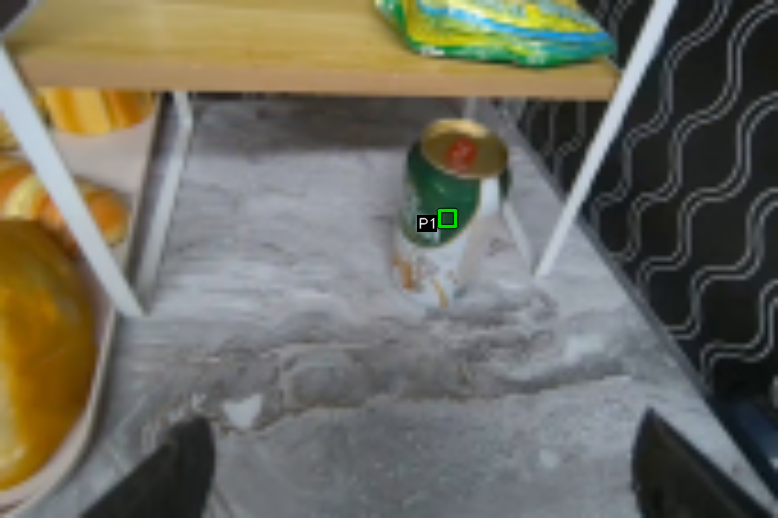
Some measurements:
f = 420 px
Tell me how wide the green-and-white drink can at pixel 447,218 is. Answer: about 5.9 cm
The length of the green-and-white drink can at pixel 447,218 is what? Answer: about 11.9 cm
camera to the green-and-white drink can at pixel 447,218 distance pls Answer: about 24.5 cm
